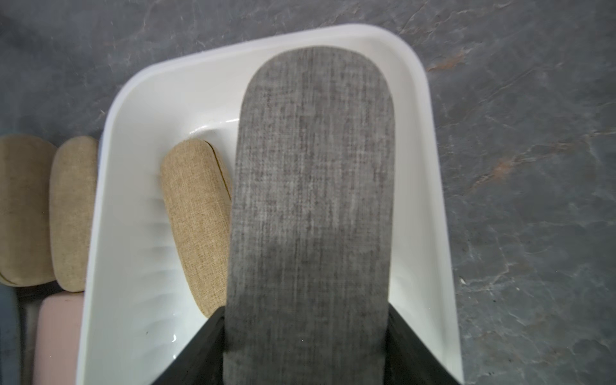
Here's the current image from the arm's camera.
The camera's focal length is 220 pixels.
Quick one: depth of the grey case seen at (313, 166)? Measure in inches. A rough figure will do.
3 inches
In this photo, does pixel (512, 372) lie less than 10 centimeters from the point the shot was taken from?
no
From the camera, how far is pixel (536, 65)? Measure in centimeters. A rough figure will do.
18 centimeters
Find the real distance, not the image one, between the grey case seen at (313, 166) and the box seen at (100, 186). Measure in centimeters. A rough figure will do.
19 centimeters
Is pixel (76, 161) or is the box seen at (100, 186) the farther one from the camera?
pixel (76, 161)
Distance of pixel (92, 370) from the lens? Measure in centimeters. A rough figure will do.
16 centimeters
